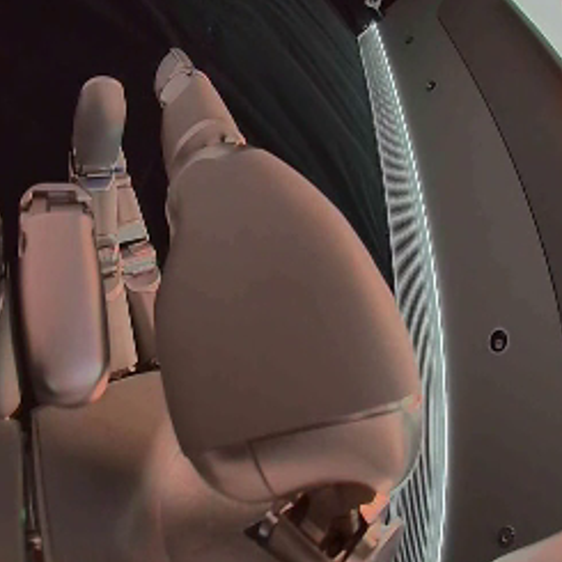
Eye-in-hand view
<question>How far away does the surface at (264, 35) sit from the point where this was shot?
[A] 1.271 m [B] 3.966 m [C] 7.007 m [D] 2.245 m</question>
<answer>[A] 1.271 m</answer>
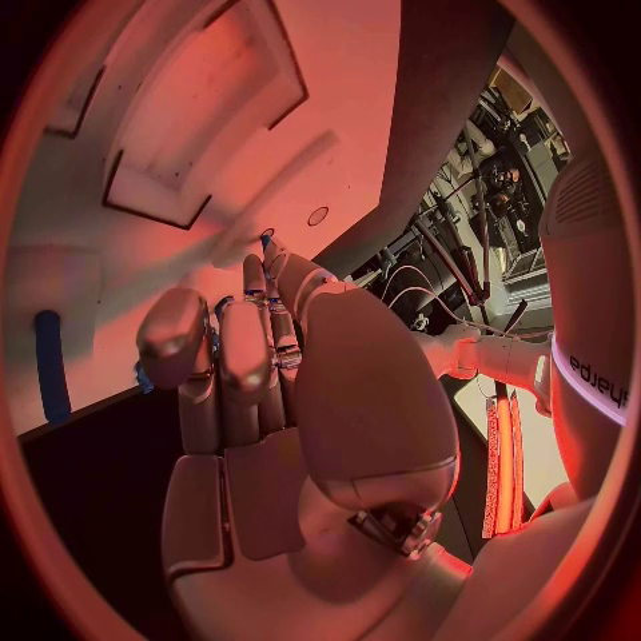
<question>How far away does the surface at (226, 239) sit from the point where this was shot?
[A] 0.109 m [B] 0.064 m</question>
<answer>[A] 0.109 m</answer>
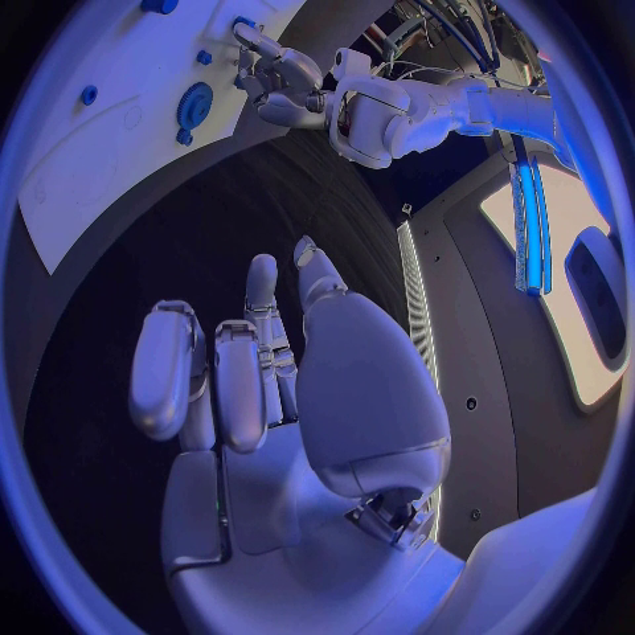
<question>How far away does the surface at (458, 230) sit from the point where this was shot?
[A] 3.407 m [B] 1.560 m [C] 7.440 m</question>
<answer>[B] 1.560 m</answer>
